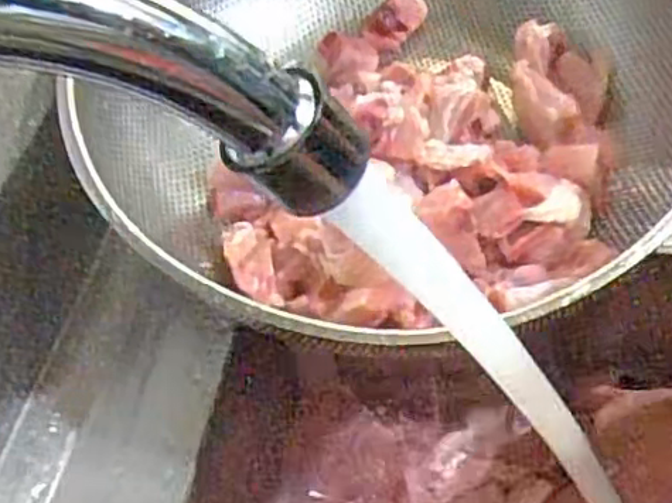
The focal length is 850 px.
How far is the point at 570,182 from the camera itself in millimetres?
427

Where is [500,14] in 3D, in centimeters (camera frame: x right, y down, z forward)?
(10.4, -15.0, 52.1)

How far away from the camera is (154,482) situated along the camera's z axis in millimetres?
398

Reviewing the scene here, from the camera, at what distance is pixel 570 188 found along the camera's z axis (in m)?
0.423

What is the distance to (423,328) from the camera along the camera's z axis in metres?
0.386

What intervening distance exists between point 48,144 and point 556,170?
251mm

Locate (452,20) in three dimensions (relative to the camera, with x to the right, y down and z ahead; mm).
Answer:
(75, -150, 537)

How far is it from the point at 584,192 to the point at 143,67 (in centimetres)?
32.6

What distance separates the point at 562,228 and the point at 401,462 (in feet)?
0.759

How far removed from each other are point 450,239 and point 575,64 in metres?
0.168

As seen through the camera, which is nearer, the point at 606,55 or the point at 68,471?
the point at 68,471

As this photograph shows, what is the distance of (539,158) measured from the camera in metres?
0.442

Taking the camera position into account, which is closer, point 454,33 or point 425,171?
point 425,171

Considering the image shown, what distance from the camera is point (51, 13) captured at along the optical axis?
0.130 m

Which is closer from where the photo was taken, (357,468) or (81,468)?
(81,468)

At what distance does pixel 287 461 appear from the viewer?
1.861 ft

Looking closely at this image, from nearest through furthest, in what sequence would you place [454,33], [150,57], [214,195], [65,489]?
[150,57] → [65,489] → [214,195] → [454,33]

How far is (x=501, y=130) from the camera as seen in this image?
0.474m

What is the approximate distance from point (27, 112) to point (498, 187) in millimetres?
226

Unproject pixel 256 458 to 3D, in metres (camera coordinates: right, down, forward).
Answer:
(-0.050, 0.133, 0.565)

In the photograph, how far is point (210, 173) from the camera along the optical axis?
0.483 meters

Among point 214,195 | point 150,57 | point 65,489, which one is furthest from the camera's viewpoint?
point 214,195

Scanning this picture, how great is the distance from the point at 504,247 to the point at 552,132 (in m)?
0.096
